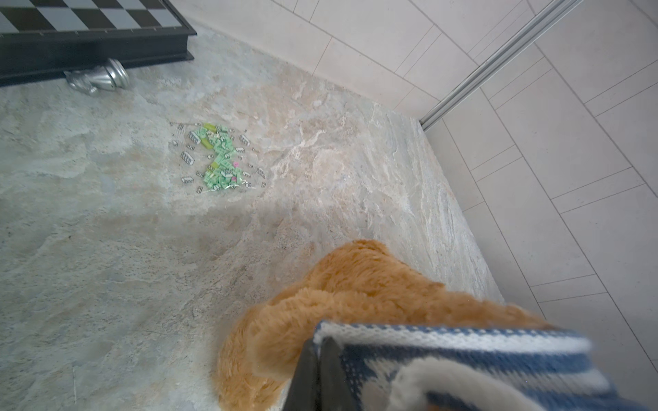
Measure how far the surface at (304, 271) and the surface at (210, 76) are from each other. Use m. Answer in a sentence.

The vector from the surface at (304, 271) to the surface at (210, 76) has a length of 0.316 meters.

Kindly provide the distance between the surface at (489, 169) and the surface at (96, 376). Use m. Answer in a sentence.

The distance from the surface at (489, 169) to the surface at (96, 376) is 0.869 meters.

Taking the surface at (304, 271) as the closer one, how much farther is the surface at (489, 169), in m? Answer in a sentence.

The depth gap between the surface at (304, 271) and the farther surface at (489, 169) is 0.359 meters.

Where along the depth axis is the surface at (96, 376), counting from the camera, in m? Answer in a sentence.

Looking through the camera, the surface at (96, 376) is about 0.175 meters away.

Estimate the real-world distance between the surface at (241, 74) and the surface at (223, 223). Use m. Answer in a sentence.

The surface at (223, 223) lies at a distance from the surface at (241, 74) of about 0.268 meters.

